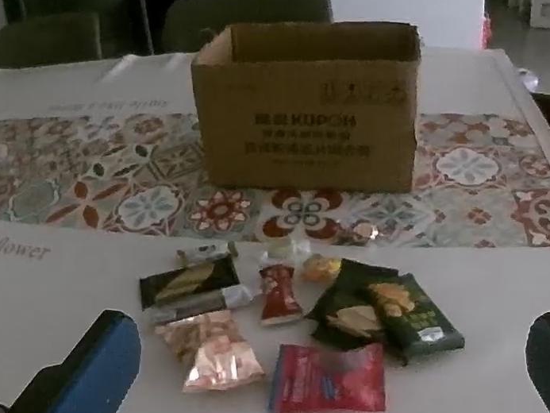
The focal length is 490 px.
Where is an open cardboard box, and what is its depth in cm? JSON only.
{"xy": [311, 121], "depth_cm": 48.9}
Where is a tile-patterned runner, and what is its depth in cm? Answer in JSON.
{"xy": [49, 180], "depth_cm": 58.7}
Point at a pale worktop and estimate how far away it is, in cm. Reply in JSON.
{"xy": [9, 307], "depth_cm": 39.2}
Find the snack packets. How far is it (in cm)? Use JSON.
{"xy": [278, 296], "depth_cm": 39.0}
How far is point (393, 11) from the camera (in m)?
1.650
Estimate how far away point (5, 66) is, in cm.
107.0
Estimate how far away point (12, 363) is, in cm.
33.6
